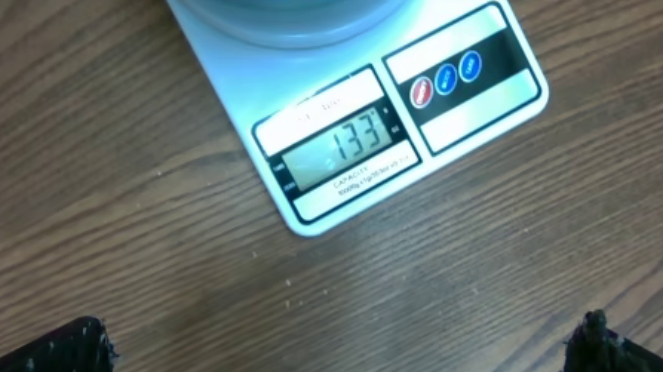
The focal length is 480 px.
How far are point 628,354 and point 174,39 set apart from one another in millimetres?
246

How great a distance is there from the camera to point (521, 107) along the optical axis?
0.796 feet

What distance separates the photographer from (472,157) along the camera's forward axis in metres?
0.256

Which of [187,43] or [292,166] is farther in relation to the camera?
[187,43]

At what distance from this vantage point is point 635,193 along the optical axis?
257mm

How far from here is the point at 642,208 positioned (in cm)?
25.6

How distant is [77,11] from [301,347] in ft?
0.697

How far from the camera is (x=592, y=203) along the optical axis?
25.6 cm

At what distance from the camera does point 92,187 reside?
9.85 inches

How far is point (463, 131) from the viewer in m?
0.241

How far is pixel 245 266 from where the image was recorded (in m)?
0.249

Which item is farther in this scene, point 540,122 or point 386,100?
point 540,122

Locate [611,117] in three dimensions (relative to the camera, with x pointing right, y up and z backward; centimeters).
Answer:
(15.5, 3.8, -25.9)

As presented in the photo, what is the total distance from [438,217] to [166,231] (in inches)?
5.54

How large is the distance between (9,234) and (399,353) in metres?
0.208

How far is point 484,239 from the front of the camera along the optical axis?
253 mm

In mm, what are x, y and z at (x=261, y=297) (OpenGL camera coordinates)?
(-35, -57, -249)

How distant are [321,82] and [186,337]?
14.5 cm

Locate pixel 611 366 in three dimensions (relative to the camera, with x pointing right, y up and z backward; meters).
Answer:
(0.048, -0.031, -0.080)

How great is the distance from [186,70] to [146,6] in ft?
0.135
